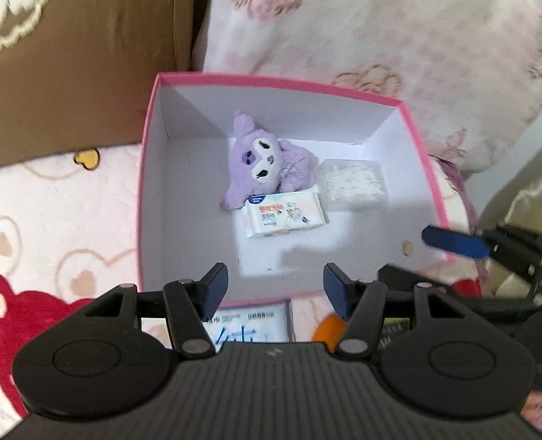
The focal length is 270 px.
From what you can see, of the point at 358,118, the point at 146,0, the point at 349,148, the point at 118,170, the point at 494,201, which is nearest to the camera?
the point at 146,0

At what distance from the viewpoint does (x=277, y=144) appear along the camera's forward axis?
0.956ft

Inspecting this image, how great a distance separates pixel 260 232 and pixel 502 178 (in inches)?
33.36

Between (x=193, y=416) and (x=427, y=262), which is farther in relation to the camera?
(x=427, y=262)

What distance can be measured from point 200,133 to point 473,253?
0.304 meters

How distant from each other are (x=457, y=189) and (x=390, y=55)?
0.902 ft

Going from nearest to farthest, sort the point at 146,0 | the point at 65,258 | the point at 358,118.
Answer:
1. the point at 146,0
2. the point at 65,258
3. the point at 358,118

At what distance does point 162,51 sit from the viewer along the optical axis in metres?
0.200

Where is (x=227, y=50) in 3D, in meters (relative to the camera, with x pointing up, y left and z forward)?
(0.167, 0.043, 0.225)

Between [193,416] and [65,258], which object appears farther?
[65,258]

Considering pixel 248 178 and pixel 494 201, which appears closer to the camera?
pixel 248 178

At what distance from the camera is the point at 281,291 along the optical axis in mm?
283

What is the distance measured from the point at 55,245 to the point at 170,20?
26.5cm

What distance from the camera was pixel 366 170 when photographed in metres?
0.324

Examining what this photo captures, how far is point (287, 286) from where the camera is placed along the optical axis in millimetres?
287

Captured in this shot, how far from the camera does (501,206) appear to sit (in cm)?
62.1

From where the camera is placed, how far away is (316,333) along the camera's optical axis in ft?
0.862

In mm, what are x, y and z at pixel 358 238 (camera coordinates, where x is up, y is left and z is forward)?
(-24, -109, 324)

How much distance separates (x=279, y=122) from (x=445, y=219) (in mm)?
217

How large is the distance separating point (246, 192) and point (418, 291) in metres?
0.219

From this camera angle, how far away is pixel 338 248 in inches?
12.36

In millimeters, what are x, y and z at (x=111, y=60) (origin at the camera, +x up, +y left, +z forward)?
(140, 143, 176)

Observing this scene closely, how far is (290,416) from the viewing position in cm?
4.2
